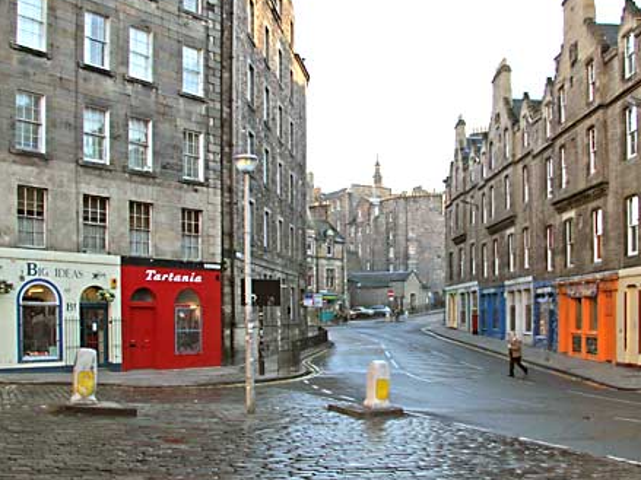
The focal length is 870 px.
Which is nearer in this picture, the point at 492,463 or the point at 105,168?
the point at 492,463

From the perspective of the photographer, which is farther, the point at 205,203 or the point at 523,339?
the point at 523,339

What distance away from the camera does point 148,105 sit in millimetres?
31134

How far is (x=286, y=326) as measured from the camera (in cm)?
4748

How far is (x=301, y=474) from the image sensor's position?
33.4ft

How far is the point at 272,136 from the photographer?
43.5 meters

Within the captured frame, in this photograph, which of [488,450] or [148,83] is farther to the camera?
[148,83]

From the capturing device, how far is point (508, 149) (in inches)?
2078

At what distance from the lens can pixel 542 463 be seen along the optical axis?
444 inches

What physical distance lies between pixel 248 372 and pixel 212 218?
55.9 feet

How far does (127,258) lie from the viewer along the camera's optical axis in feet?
98.5

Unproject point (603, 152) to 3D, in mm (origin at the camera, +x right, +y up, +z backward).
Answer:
(11800, 3647, -35666)

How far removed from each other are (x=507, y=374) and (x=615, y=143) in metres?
11.0

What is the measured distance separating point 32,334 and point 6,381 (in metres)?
4.56

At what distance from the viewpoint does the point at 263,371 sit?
28222mm

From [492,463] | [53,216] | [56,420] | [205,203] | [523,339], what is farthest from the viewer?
[523,339]

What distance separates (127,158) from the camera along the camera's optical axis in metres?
30.3

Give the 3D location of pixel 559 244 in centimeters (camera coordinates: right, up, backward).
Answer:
(1162, -22, -4174)

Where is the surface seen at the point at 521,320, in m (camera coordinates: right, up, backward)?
(11.66, -4.65, -49.98)

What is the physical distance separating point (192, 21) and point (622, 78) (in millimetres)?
16925

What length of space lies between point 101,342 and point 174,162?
7.03 metres

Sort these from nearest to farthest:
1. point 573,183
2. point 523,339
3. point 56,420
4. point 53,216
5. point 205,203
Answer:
point 56,420
point 53,216
point 205,203
point 573,183
point 523,339

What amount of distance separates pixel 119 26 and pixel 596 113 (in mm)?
19758
